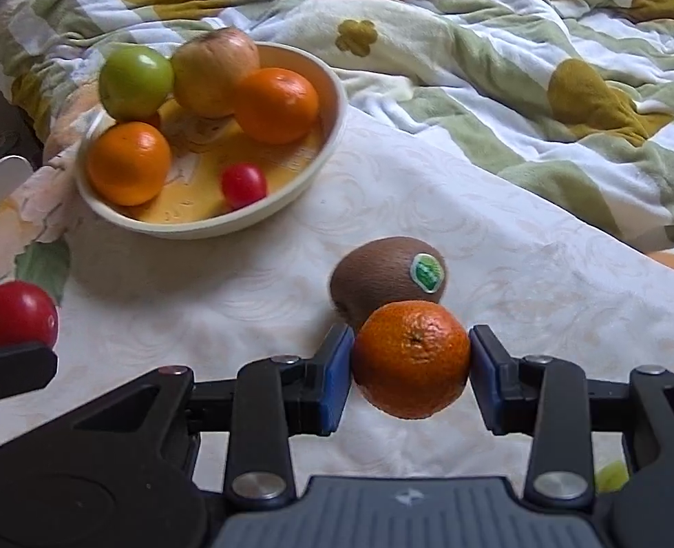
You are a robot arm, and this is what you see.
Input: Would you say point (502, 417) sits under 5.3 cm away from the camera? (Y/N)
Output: N
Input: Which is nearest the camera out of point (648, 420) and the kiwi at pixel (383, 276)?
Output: point (648, 420)
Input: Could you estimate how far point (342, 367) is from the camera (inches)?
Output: 4.8 in
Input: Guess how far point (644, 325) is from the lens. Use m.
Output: 0.254 m
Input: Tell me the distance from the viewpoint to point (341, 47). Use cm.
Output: 70.0 cm
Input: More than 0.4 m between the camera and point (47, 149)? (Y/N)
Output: Y
